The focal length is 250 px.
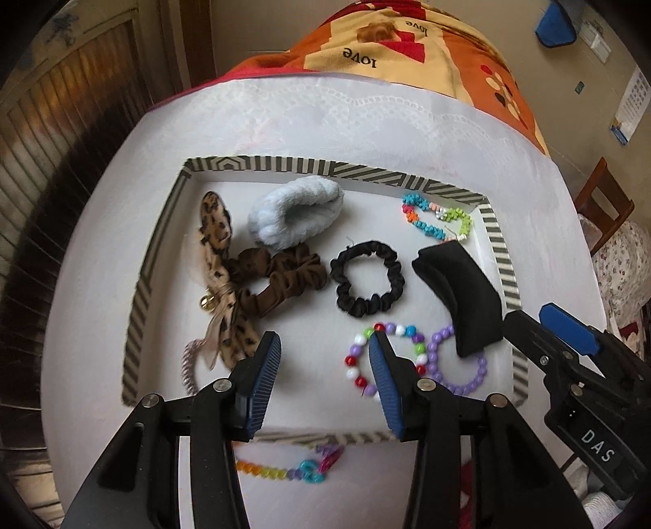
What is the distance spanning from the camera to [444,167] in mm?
262

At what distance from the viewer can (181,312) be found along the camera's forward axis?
177 mm

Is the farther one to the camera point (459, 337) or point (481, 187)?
point (481, 187)

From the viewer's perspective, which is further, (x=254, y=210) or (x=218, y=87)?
(x=218, y=87)

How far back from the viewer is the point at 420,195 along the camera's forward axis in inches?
9.79

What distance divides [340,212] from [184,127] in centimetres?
23.3

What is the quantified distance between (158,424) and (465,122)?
0.416 m

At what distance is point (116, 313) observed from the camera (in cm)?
16.7

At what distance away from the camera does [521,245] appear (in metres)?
0.265

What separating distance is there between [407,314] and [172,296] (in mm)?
198

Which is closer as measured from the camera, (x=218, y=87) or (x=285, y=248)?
(x=285, y=248)

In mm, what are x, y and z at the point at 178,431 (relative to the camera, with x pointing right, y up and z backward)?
(-51, -55, -63)

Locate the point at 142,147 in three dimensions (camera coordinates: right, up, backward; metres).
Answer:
(-0.246, 0.167, -0.237)

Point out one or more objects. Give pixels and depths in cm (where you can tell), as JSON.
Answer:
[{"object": "rainbow chain", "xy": [285, 474]}, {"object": "mixed bead bracelet", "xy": [354, 350]}, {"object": "pink spiral tie", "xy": [189, 366]}, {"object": "leopard bow", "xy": [215, 228], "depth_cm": 17.0}, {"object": "pale blue fluffy band", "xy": [293, 216]}, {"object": "purple bead bracelet", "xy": [472, 383]}]

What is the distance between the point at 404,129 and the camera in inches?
10.15

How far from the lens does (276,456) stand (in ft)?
0.479

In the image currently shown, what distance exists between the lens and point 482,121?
0.876 feet

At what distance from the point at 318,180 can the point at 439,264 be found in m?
0.126
